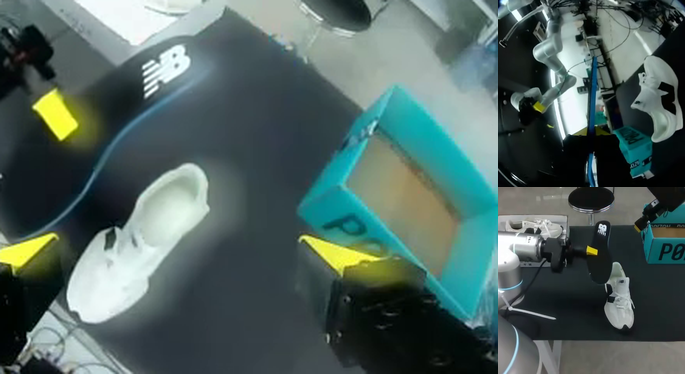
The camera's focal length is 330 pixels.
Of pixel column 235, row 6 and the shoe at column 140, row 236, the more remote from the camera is pixel column 235, row 6.
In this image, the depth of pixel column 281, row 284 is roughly 22.2 inches.
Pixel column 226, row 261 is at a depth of 21.6 inches.
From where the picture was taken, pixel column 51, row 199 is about 9.4 inches away.
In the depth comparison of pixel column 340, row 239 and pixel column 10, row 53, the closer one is pixel column 10, row 53.
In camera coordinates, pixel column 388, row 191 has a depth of 26.7 inches.
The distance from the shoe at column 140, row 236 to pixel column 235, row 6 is 71.8 inches.
